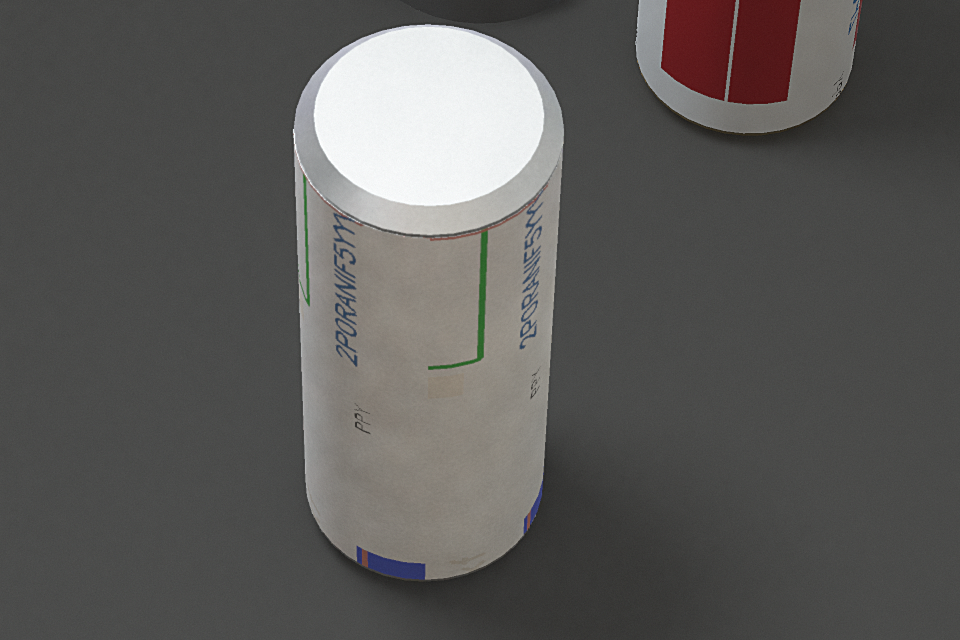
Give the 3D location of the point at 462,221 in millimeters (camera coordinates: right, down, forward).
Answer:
(-3, -19, 708)

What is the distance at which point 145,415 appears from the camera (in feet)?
2.75

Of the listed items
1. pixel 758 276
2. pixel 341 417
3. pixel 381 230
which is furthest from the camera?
pixel 758 276

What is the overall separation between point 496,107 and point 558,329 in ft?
0.47

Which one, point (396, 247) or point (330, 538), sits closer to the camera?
point (396, 247)

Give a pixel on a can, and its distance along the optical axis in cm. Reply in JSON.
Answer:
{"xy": [426, 296], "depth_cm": 72.4}

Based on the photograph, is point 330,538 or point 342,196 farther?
point 330,538

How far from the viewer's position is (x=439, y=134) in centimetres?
71.7

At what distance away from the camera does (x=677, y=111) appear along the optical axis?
0.89 m

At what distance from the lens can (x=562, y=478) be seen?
0.83m

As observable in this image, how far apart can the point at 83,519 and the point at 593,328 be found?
0.13 meters

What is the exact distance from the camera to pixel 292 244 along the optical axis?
0.87 meters

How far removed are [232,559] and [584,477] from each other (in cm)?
8.2

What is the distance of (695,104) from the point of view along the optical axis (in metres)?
0.88

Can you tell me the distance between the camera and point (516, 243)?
72.1 centimetres

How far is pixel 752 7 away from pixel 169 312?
152 mm

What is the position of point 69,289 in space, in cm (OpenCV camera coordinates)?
(-9.6, -0.7, 86.0)

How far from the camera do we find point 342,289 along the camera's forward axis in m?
0.73
